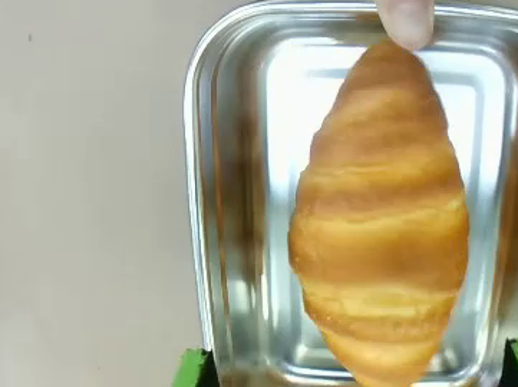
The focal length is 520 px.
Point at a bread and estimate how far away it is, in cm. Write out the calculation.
Location: (379, 240)
Opposite edges: (296, 202), (469, 237)
Span in the image = √((469 − 296)² + (237 − 202)²) = 177 px
Real span ≈ 6.4 cm
Distance = focal length × real span / span in the image = 520 × 6.4 / 177 = 18.8 cm
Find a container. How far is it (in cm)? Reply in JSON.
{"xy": [205, 221], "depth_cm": 16.9}
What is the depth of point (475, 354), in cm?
23.7
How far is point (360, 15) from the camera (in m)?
0.15
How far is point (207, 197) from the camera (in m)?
0.17
